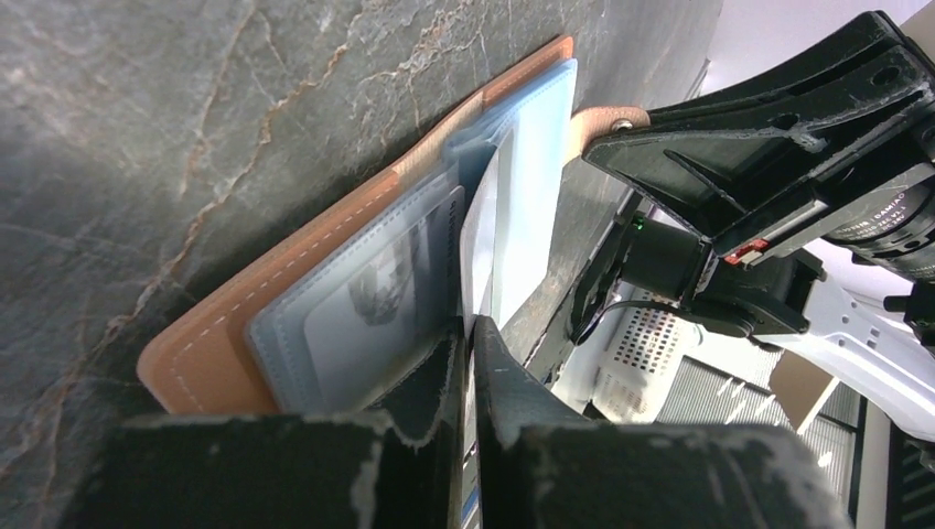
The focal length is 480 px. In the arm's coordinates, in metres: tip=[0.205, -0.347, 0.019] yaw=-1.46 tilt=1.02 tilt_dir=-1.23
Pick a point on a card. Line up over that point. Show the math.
Card: at (482, 248)
Spot straight below the gripper: (430, 308)
Offset right in the picture ≈ 0.013 m
Offset up in the picture ≈ 0.020 m
Picture right, in the arm's axes = (cos(yaw), sin(yaw)) = (cos(-1.46), sin(-1.46)) = (0.111, -0.994)
Picture up, in the arm's axes = (-sin(yaw), cos(yaw)) = (0.994, 0.111)
Move = offset right * picture right + offset up * picture up = 0.013 * (0.111, -0.994) + 0.020 * (0.994, 0.111) = (0.021, -0.011) m
Target = tip + move = (0.205, -0.347) + (0.021, -0.011) = (0.226, -0.358) m
Length of the move = sqrt(0.021^2 + (-0.011)^2) = 0.024 m
Already lined up (within 0.02 m)? 0.024 >= 0.02, so no
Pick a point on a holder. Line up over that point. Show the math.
Holder: at (210, 336)
Spot straight below the gripper: (430, 308)
Offset right in the picture ≈ -0.065 m
Offset up in the picture ≈ 0.054 m (measured parallel to the ground, though from here the point appears below the landing spot)
Picture right, in the arm's axes = (cos(yaw), sin(yaw)) = (cos(-1.46), sin(-1.46)) = (0.111, -0.994)
Picture up, in the arm's axes = (-sin(yaw), cos(yaw)) = (0.994, 0.111)
Move = offset right * picture right + offset up * picture up = -0.065 * (0.111, -0.994) + 0.054 * (0.994, 0.111) = (0.046, 0.071) m
Target = tip + move = (0.205, -0.347) + (0.046, 0.071) = (0.251, -0.276) m
Length of the move = sqrt(0.046^2 + 0.071^2) = 0.085 m
Already lined up (within 0.02 m)? 0.085 >= 0.02, so no
